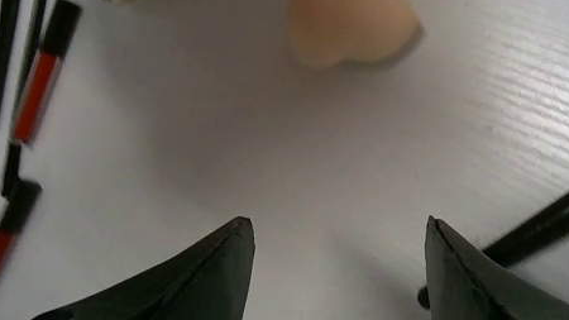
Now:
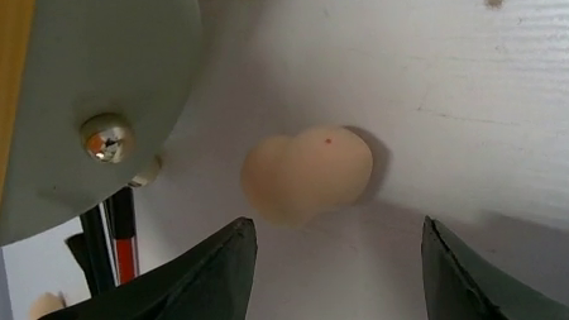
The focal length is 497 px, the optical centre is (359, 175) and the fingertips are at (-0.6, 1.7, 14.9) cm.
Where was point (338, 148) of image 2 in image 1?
[396, 5]
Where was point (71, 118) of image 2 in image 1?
out of view
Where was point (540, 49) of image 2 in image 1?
out of view
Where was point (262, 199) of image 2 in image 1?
[307, 29]
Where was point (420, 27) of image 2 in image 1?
out of view
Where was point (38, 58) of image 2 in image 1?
out of view
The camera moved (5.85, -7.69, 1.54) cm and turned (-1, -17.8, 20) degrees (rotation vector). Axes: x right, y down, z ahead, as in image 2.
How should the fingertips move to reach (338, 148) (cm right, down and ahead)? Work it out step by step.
In image 1: (396, 5)
Lens distortion: small
Corrected for the turn = (396, 5) rotated by (1, 17.8, -20) degrees = (489, -45)
Disparity in y = -45 - 148 = -193 px
Pixels from centre = -45 - 175 = -220 px
Depth = (focal length * move down - pixels from centre * move ahead) / disparity = (497 * (-7.69) - (-220) * 1.54) / (-193) = (-3821.93 - (-338.8)) / (-193) = -3483.13 / (-193) = 18.0 cm
Right of the camera = (x - centre x) * depth / focal length = (338 - 359) * 18.0 / 497 = -0.8 cm
Down from the camera = (y - centre y) * depth / focal length = (148 - 175) * 18.0 / 497 = -1.0 cm
From the fingertips = (right, down, depth) - fingertips = (-0.8, -1.0, 18.0) - (-0.6, 1.7, 14.9) = (-0.2, -2.7, 3.1) cm
Is that point where the fingertips would close? no
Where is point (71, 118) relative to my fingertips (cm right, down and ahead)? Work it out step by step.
In image 1: out of view, so can't triangulate
Estimated depth ~ 20.9 cm
Right of the camera ~ -12.3 cm
Down from the camera ~ -2.4 cm
From the fingertips = (right, down, depth) - fingertips = (-12.3, -2.4, 20.9) - (-0.6, 1.7, 14.9) = (-11.7, -4.1, 6.0) cm
Is that point where the fingertips would close? no
